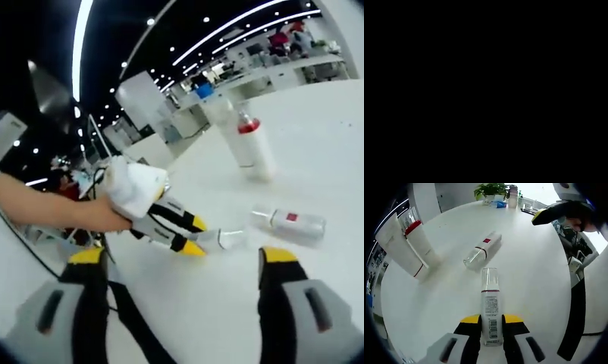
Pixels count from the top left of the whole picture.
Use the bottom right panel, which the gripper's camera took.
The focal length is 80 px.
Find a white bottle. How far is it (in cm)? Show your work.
Pixel: (490, 303)
Endpoints: (481, 307), (501, 307)
Apparent size = 501 − 481 = 20 px
Physical size ≈ 2.7 cm
Distance from the camera = focal length × physical size / apparent size = 80 × 2.7 / 20 = 10.8 cm
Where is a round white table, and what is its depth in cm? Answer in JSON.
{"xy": [536, 281], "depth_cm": 14.6}
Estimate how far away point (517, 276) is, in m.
0.152
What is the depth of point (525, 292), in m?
0.136
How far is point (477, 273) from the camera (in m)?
0.156
